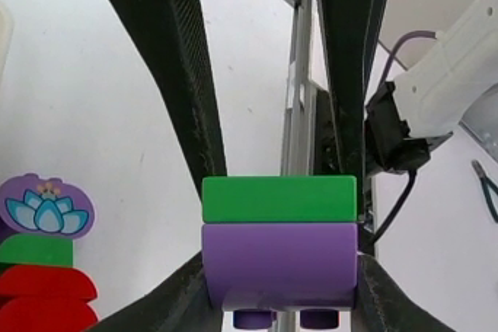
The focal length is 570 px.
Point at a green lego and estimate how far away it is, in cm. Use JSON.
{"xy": [248, 198], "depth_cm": 11.7}
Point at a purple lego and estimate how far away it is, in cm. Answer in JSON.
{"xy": [31, 203], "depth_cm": 35.4}
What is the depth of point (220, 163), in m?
0.149
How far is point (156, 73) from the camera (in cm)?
12.7
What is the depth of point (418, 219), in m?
0.811
